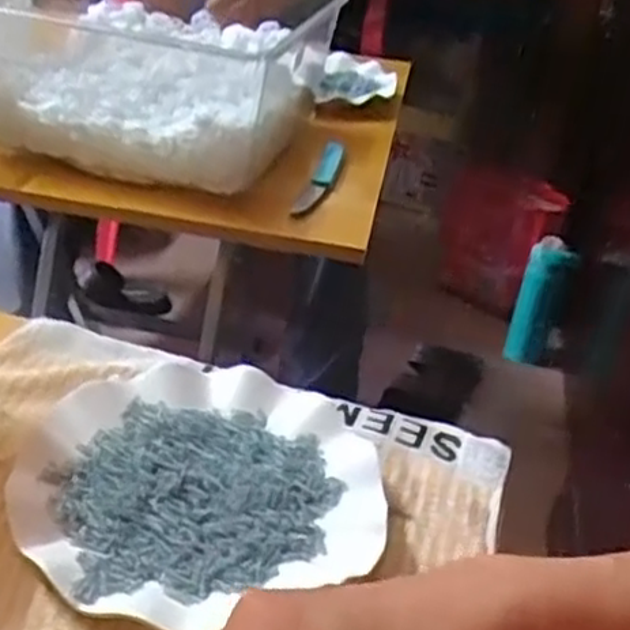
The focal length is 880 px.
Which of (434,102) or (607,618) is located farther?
(434,102)

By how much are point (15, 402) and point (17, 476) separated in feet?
0.28

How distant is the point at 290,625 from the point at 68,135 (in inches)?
23.07

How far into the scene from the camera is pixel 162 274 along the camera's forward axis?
62.13 inches

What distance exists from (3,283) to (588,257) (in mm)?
907

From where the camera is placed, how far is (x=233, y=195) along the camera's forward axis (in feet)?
2.47

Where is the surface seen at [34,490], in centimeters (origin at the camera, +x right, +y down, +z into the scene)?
(-13.9, 8.7, 42.8)

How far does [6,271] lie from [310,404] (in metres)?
0.77

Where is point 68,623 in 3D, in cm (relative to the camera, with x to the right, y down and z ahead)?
(-10.7, 13.4, 37.4)

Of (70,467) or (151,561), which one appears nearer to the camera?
(151,561)

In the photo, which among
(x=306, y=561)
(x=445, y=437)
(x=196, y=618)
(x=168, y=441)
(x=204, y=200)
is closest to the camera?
(x=196, y=618)

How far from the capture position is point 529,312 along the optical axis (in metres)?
1.50

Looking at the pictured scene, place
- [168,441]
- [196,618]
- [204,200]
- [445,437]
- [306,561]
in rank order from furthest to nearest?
[204,200], [445,437], [168,441], [306,561], [196,618]

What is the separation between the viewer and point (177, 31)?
0.95 metres

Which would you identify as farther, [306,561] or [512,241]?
[512,241]

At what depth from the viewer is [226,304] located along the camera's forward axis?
143.9 cm

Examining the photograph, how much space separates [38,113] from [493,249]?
107.4 centimetres

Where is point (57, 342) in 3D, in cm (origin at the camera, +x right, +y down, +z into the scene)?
(-16.4, 1.7, 55.3)

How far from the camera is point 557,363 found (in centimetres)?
157.4

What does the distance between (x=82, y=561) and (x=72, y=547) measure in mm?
10

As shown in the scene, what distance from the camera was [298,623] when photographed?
0.29m

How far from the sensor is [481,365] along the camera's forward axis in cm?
161.1

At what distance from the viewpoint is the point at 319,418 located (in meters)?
0.50
